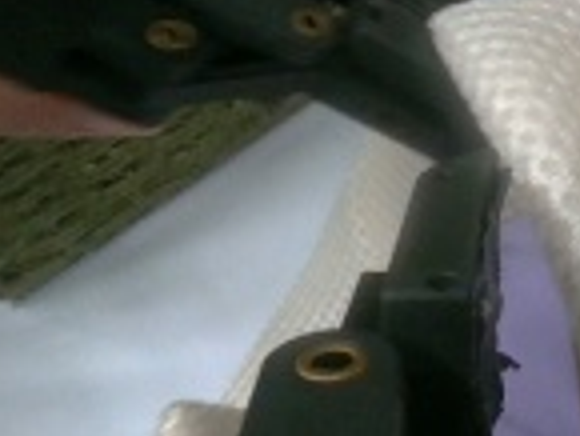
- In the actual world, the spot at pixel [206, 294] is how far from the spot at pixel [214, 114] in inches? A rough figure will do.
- I get 3 in.
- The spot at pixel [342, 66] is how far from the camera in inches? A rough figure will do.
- About 6 in from the camera.
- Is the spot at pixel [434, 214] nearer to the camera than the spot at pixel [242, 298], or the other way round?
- The spot at pixel [434, 214], I think.
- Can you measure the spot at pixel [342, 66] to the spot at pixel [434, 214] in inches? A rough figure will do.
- Looks like 3 in.
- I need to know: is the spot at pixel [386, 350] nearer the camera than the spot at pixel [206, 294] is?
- yes
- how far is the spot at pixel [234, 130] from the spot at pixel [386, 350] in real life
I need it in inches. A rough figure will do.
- Looks like 11 in.
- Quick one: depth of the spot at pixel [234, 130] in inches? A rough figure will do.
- The camera is 14 in from the spot at pixel [234, 130].
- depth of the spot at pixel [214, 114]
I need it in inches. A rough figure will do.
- Roughly 14 in from the viewpoint.
